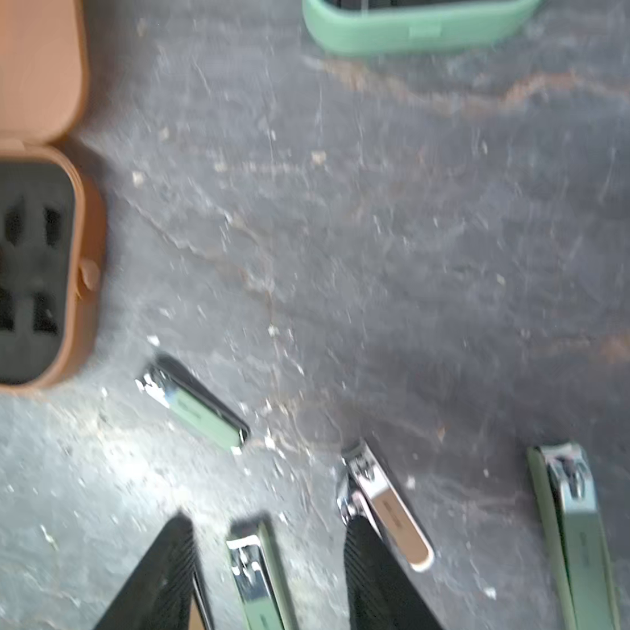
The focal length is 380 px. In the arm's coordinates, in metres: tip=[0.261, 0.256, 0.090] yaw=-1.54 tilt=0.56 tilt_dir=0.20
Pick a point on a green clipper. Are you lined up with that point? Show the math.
Green clipper: pixel (264, 602)
Where the gripper would land: (290, 467)
Offset right in the image ≈ -0.011 m
Offset up in the image ≈ -0.051 m
Image right, in the arm's axes = (cos(yaw), sin(yaw)) = (cos(-1.54), sin(-1.54)) = (0.031, -1.000)
Image up, in the arm's axes = (-sin(yaw), cos(yaw)) = (1.000, 0.031)
Move = offset right × image right + offset up × image up = -0.011 × (0.031, -1.000) + (-0.051) × (1.000, 0.031) = (-0.051, 0.009) m
Goal = tip + move = (0.261, 0.256) + (-0.051, 0.009) = (0.210, 0.265) m
Length of the move = √((-0.051)² + 0.009²) = 0.052 m
Lined up (within 0.02 m)? 0.052 ≥ 0.02, so no
